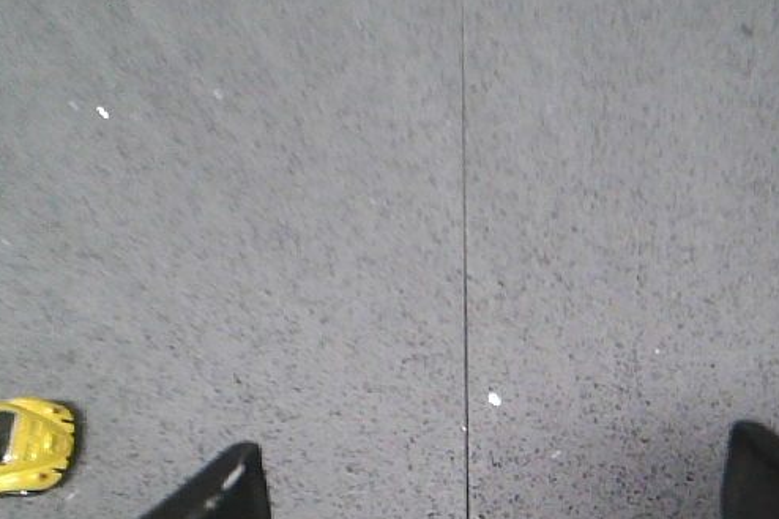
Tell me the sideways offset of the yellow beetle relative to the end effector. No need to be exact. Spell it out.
Left: twenty-three centimetres

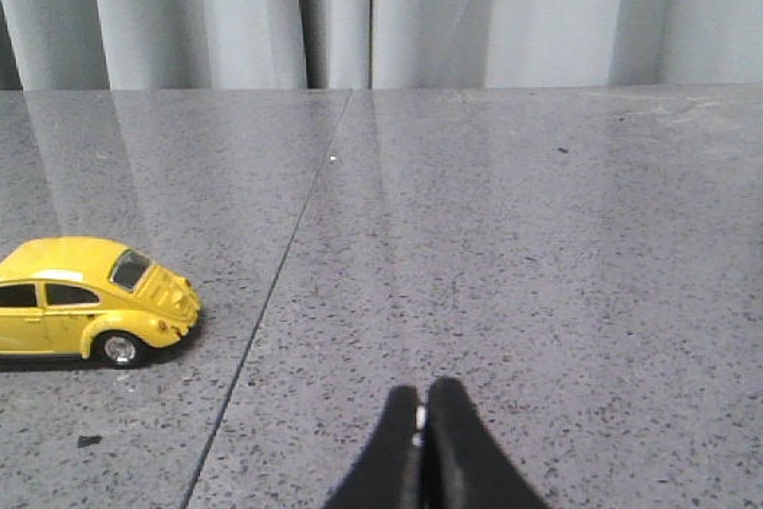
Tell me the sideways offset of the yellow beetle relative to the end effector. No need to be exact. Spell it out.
Left: thirteen centimetres

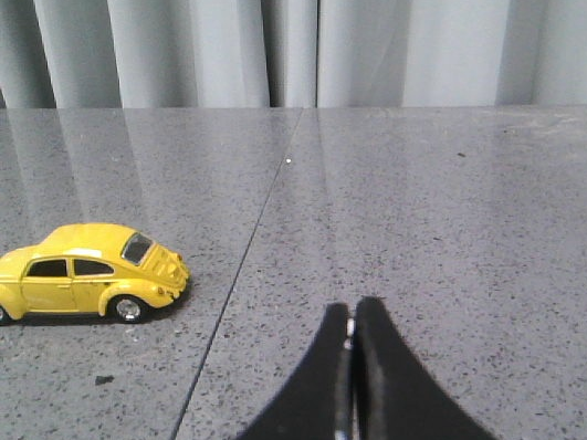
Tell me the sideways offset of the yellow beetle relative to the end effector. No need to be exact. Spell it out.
Left: thirteen centimetres

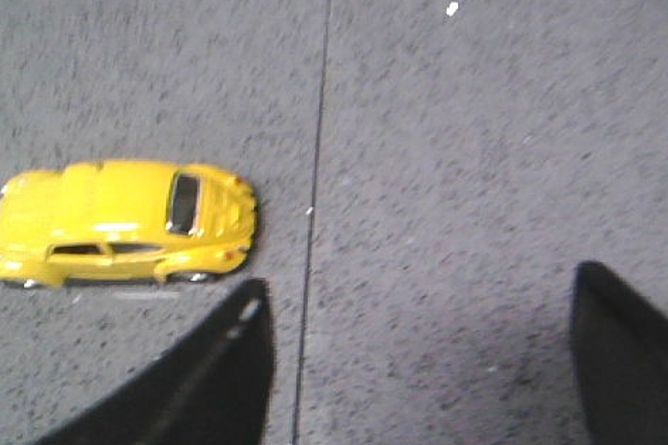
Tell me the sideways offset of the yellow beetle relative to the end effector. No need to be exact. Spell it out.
Left: twelve centimetres

